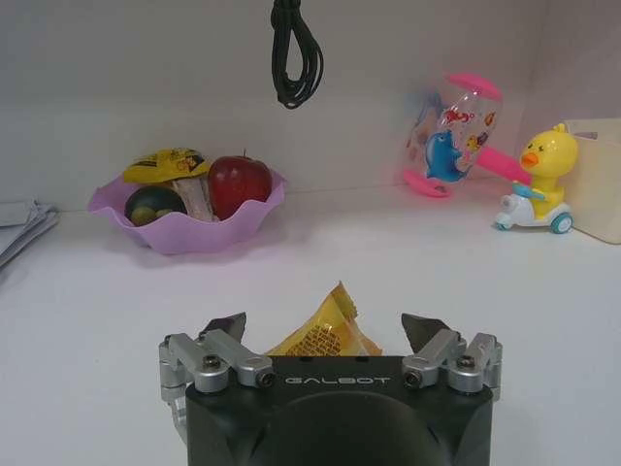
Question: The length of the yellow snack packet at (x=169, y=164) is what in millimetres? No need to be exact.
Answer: 86mm

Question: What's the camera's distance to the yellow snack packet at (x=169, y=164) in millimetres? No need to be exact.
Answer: 432mm

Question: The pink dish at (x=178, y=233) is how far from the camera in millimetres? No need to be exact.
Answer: 358mm

